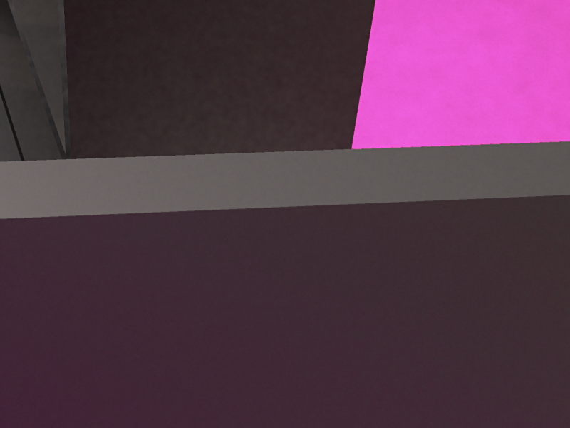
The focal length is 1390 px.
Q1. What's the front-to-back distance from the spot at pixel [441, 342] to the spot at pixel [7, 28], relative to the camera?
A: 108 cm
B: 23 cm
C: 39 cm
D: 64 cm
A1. D

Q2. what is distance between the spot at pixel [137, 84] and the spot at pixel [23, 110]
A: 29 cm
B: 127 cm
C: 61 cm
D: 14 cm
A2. A

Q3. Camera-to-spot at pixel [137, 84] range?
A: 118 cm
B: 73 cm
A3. B

